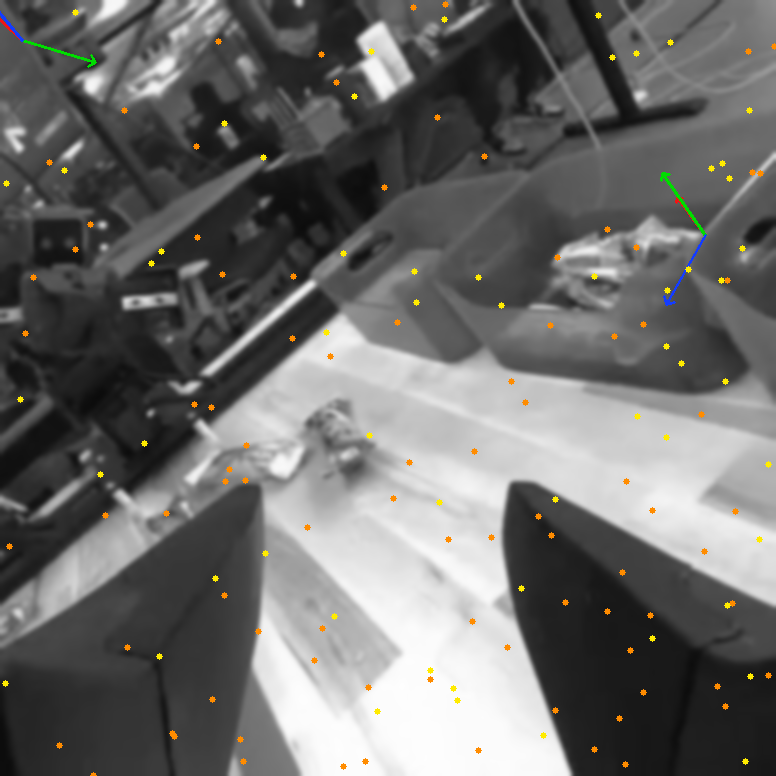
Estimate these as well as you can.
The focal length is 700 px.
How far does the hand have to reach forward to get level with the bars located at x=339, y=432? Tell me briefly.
The bars located at x=339, y=432: 37.3cm.
